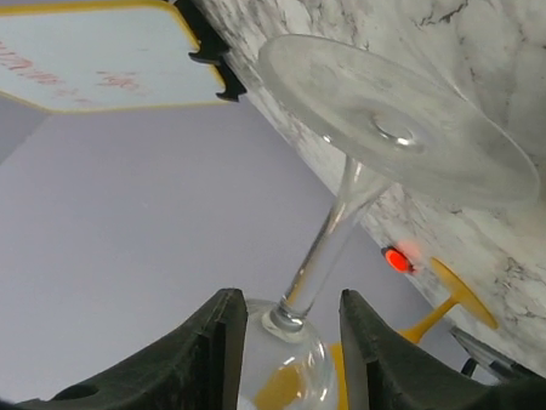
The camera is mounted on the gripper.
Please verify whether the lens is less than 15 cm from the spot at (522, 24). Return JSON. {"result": true}
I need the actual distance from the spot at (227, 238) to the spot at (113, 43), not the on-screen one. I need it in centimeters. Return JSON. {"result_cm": 40.4}
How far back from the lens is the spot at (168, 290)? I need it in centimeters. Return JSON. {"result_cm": 81.4}
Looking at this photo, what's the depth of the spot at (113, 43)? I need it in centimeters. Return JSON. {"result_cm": 47.3}
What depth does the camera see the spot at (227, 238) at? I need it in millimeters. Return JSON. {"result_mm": 809}
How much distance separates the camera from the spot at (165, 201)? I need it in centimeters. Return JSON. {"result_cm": 83.4}
